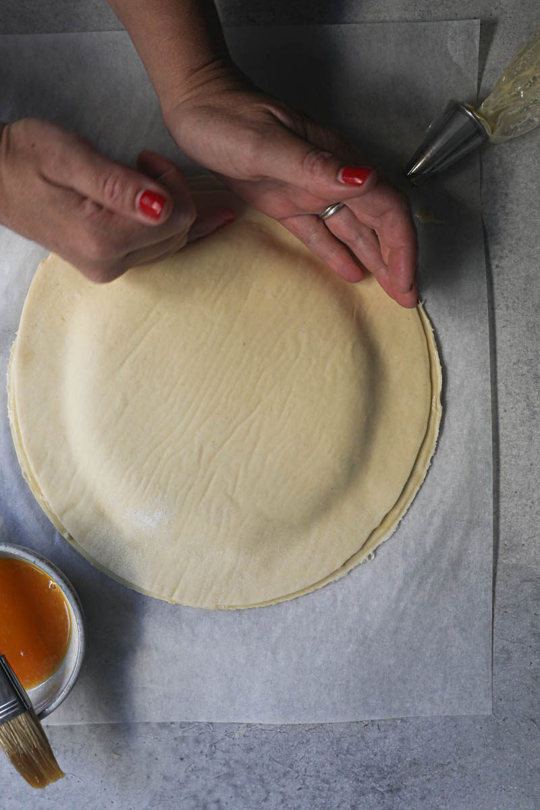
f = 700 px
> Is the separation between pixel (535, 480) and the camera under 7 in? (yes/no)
no
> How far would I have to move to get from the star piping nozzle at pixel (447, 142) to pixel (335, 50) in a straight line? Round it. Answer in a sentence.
A straight line from the star piping nozzle at pixel (447, 142) to pixel (335, 50) would be 3 in long.
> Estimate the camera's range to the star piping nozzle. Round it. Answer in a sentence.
The picture puts the star piping nozzle at a depth of 16 in.
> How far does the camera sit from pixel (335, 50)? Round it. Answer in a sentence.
By my estimate, pixel (335, 50) is 16 in from the camera.
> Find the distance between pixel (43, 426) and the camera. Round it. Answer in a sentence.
Seen from the camera, pixel (43, 426) lies at a depth of 15 in.
